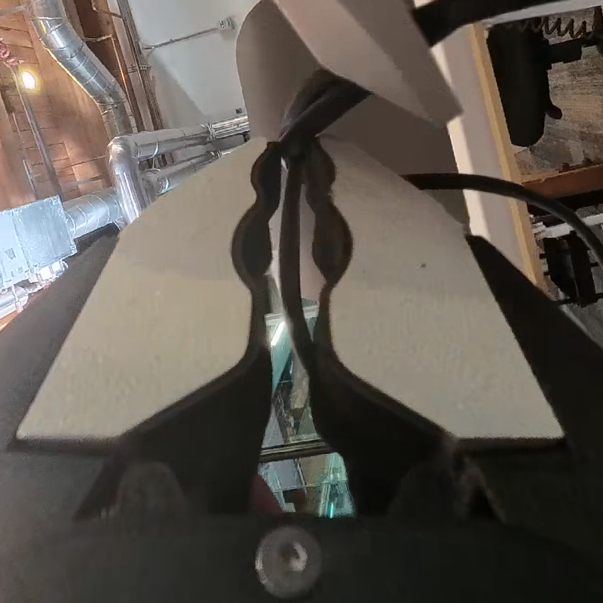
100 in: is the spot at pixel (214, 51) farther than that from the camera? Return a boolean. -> True
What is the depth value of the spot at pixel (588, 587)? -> 2.1 in.
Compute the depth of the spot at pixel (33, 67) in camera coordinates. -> 151.9 in.
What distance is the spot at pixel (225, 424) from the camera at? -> 2.9 in.
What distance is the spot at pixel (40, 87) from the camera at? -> 151.1 in.
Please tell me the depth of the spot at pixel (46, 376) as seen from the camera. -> 2.9 in.
